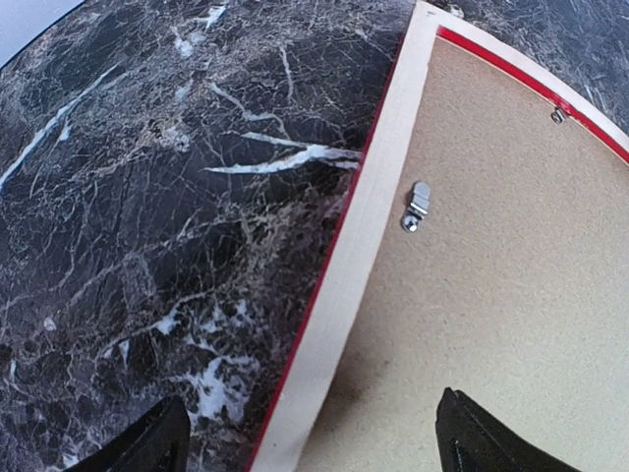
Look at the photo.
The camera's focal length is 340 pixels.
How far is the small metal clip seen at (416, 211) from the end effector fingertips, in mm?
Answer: The fingertips are 87 mm from the small metal clip seen at (416, 211).
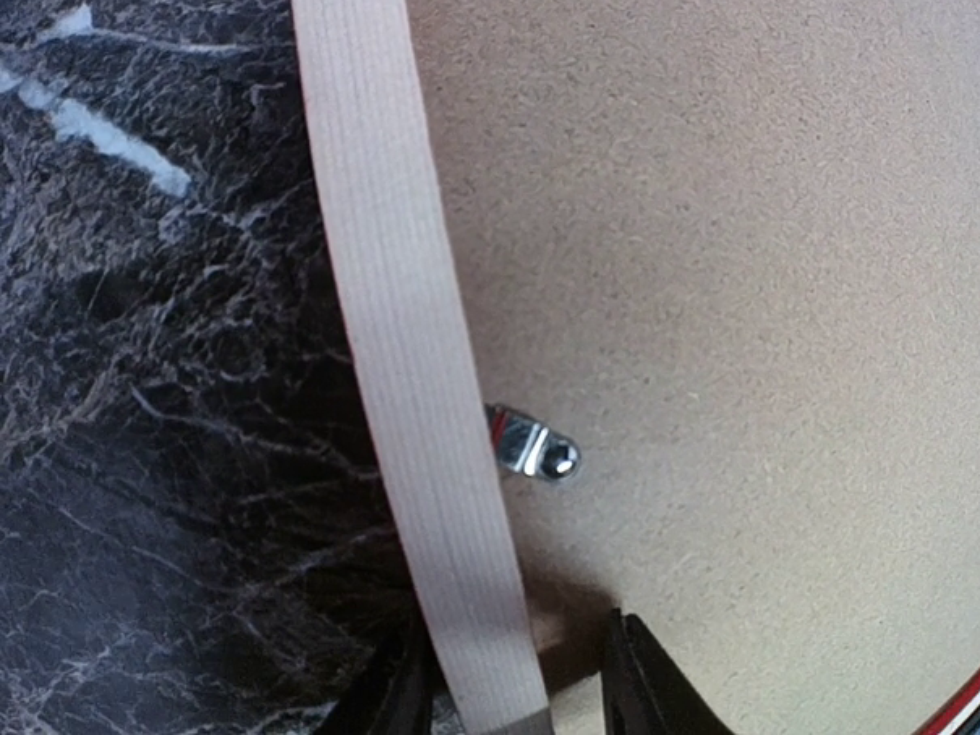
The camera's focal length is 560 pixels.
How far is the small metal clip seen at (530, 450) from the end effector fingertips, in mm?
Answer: The fingertips are 38 mm from the small metal clip seen at (530, 450).
